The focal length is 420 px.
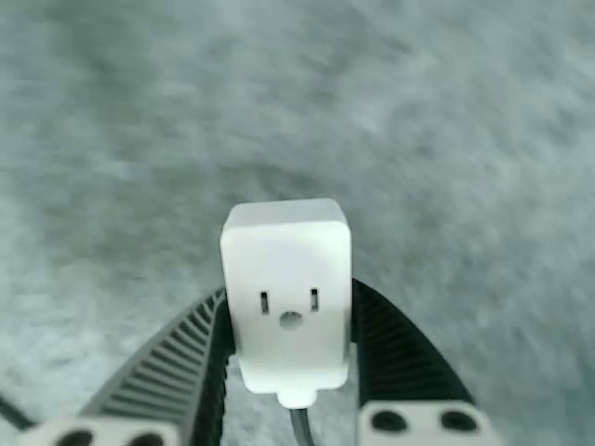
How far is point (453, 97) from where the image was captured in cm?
11.2

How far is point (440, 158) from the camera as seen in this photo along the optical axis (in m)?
0.12

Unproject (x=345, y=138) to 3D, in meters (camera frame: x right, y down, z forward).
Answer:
(0.014, -0.024, 0.119)

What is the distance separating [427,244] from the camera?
5.12 inches

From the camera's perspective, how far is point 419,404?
76 millimetres

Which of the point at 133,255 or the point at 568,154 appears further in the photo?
the point at 133,255

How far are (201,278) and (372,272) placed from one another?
5.7cm

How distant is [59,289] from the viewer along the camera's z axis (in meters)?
0.15

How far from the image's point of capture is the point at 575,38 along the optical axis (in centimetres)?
10.4

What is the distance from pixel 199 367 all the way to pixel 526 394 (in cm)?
12.3

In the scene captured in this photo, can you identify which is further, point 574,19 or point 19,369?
point 19,369

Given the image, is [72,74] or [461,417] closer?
[461,417]

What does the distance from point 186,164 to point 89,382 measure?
0.332ft

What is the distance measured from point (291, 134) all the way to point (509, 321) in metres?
0.09

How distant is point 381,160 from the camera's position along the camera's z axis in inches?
4.74

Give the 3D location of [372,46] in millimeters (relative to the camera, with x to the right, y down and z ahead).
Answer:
(20, -46, 108)

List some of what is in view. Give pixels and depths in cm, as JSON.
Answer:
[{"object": "white outlet socket", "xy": [285, 294], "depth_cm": 10.6}]

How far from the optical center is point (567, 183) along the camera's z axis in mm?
119
